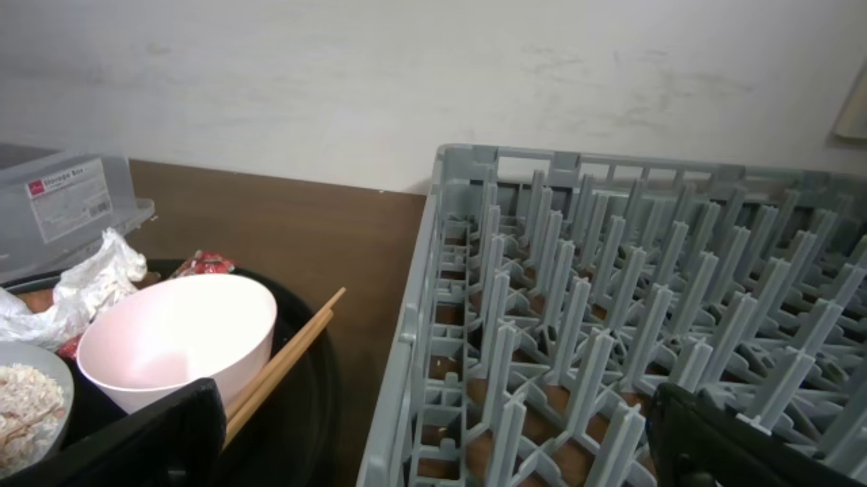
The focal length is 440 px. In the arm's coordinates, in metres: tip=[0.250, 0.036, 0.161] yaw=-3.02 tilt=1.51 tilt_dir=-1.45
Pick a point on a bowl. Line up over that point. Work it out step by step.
Bowl: at (178, 337)
Where the gripper would land: below the image
Error right in the image ≈ -0.187 m
Error up in the image ≈ 0.191 m
Image right, in the arm's axes = (cos(yaw), sin(yaw)) = (cos(-3.02), sin(-3.02)) = (-0.993, -0.121)
Image up, in the arm's axes = (-sin(yaw), cos(yaw)) = (0.121, -0.993)
Move = error right × image right + error up × image up = -0.187 × (-0.993, -0.121) + 0.191 × (0.121, -0.993) = (0.209, -0.167) m
New position = tip + move = (0.250, 0.036) + (0.209, -0.167) = (0.459, -0.131) m
Length of the move = √(0.209² + (-0.167)²) = 0.268 m
Lined up before the move (within 0.02 m)? 0.268 ≥ 0.02, so no
